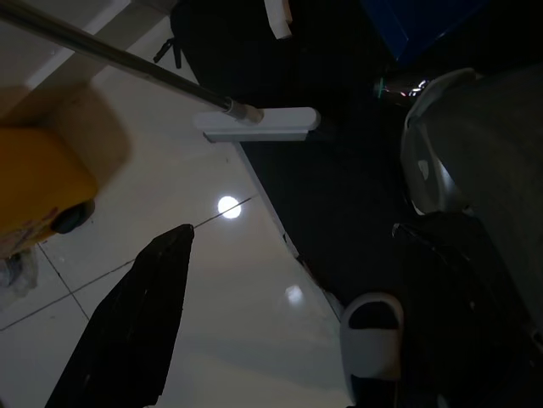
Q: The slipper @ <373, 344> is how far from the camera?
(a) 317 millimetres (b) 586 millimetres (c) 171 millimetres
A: b
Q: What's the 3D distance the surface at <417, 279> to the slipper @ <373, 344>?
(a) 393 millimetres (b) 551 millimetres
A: b
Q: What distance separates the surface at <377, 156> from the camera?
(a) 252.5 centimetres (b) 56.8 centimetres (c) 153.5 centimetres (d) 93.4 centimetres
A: b
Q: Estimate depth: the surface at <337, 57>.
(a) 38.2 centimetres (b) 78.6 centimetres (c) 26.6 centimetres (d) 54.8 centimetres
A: d
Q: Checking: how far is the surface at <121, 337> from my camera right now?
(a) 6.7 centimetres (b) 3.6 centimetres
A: a
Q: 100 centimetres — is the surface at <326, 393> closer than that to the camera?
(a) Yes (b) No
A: a
